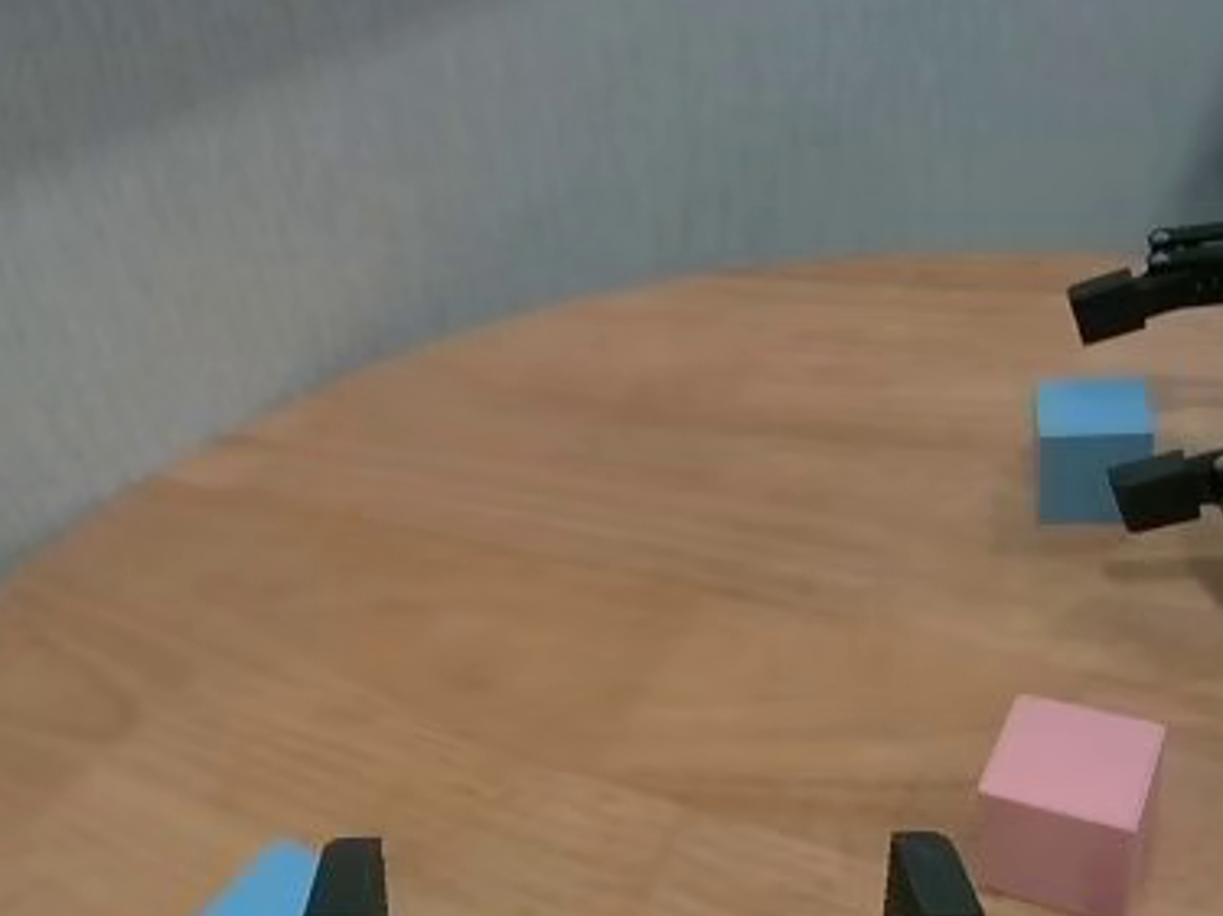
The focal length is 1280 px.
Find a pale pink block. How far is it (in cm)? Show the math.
Pixel: (1068, 787)
Endpoints: (1042, 905), (1086, 708)
Size in pixels = √((1086 - 1042)² + (905 - 708)²) = 202 px
Real size ≈ 4.2 cm
Depth = focal length · real size / size in pixels = 1280 · 4.2 / 202 = 26.6 cm
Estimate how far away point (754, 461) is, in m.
0.422
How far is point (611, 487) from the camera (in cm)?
42.6
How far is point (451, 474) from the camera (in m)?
0.454
